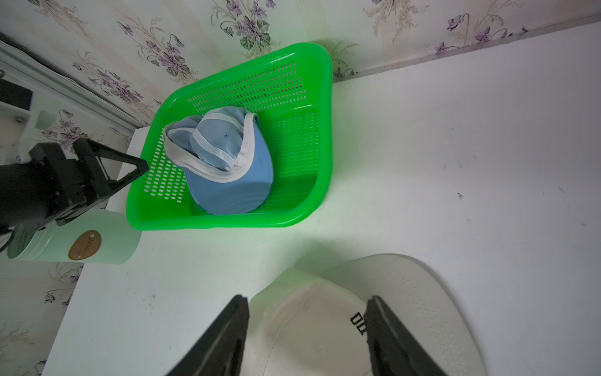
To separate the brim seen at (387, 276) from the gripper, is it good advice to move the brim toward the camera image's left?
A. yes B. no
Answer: B
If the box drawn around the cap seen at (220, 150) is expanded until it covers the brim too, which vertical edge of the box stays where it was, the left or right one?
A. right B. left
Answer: B
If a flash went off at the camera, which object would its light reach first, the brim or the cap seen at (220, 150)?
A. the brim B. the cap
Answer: A
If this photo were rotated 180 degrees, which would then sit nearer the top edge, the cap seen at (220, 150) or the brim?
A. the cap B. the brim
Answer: B
